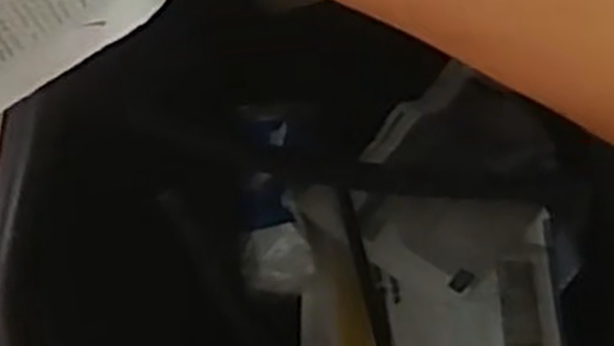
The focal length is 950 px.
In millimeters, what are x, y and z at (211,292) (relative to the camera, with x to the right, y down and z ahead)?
(-97, 122, 964)

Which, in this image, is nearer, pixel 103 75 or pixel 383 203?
pixel 103 75

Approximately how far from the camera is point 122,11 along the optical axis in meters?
0.32

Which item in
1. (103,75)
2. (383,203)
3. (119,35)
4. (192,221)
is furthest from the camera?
(383,203)

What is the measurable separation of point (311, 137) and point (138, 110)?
0.901ft

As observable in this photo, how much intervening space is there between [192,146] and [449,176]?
27.7cm

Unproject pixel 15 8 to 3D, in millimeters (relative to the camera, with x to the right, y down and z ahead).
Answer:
(-100, -57, 321)

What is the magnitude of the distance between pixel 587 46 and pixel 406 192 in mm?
767

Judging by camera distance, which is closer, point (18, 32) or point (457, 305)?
point (18, 32)

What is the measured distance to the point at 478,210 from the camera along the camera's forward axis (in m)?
1.02

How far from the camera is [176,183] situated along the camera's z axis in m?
0.91

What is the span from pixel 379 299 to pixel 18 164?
2.263ft

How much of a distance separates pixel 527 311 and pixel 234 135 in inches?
14.07

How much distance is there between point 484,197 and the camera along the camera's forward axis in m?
1.02

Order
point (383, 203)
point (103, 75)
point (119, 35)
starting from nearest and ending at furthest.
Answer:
point (119, 35) → point (103, 75) → point (383, 203)

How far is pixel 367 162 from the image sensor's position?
1.04 m

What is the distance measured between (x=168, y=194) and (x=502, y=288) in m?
0.36

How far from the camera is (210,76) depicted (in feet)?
3.16

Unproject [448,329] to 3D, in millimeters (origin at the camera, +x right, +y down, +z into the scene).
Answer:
(143, 158, 976)

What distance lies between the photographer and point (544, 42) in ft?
0.85

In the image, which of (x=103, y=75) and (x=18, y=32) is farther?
(x=103, y=75)

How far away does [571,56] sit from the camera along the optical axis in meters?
0.26

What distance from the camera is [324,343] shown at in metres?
1.04
